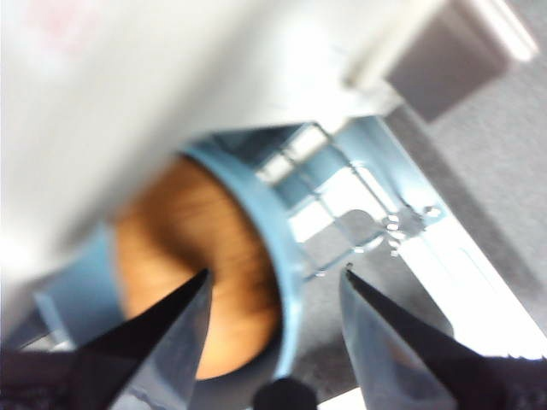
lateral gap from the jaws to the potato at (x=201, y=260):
left by 2.9 centimeters
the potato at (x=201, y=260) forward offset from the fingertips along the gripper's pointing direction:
0.9 centimeters
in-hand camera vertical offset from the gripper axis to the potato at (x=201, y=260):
up by 0.2 centimeters
